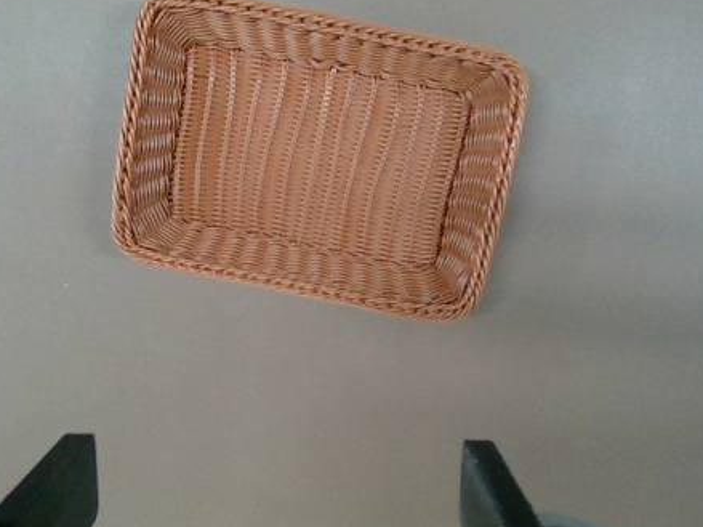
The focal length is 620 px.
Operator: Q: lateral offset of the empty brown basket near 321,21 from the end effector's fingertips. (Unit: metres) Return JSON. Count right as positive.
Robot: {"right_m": 0.011}
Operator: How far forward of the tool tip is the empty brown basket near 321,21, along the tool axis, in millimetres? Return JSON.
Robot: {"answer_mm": 385}
